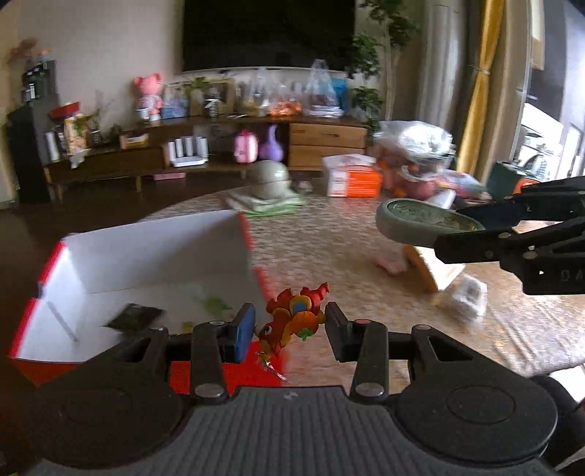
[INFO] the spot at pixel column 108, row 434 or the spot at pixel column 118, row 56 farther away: The spot at pixel column 118, row 56.
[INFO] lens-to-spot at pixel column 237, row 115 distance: 1.65 m.
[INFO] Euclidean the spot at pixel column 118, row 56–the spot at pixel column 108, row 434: 2.42 m.
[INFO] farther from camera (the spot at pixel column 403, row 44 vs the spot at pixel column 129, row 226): The spot at pixel column 403, row 44.
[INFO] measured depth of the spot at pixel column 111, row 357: 0.06 m.
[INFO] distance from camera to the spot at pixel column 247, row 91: 1.54 m.
